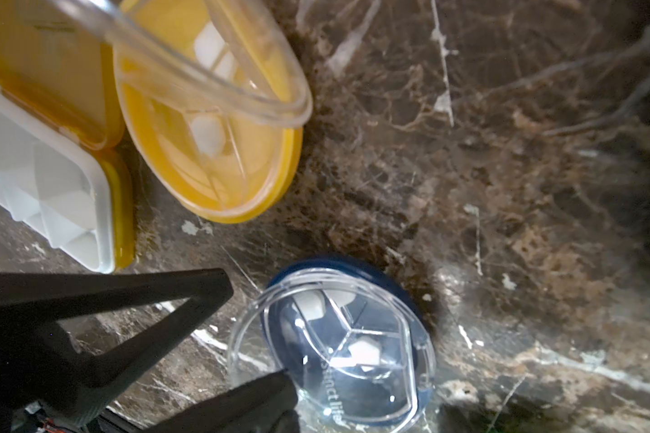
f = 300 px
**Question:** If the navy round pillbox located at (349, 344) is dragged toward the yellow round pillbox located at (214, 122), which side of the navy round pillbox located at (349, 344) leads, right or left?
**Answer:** left

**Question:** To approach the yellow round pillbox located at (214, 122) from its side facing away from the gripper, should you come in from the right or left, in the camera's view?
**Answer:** left

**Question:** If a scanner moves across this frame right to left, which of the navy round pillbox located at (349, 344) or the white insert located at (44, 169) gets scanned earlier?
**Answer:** the navy round pillbox

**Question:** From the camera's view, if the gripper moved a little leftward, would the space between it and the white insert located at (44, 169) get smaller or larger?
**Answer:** smaller

